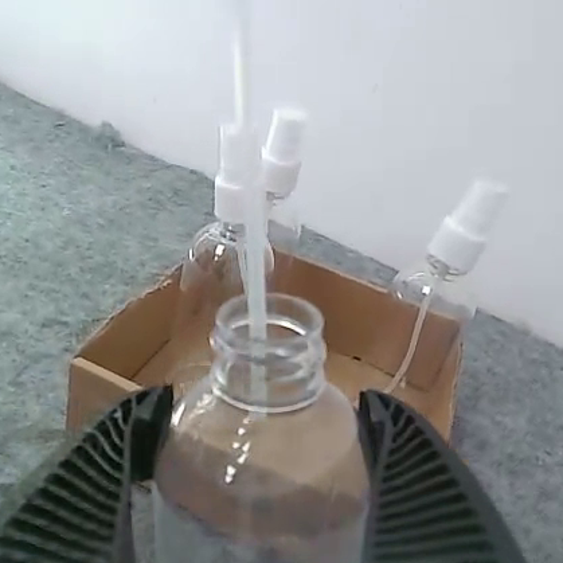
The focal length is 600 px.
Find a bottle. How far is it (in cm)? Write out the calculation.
Position in the image: (261, 491)
Edge pixels: (163, 446), (359, 446)
Size in the image = 359 - 163 = 196 px
True size: about 3.9 cm
Depth = focal length * true size / size in the image = 600 * 3.9 / 196 = 11.9 cm
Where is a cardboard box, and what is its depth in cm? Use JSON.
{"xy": [126, 354], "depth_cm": 30.8}
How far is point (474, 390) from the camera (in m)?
0.37
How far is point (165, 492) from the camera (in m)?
0.12
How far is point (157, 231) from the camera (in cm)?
43.3
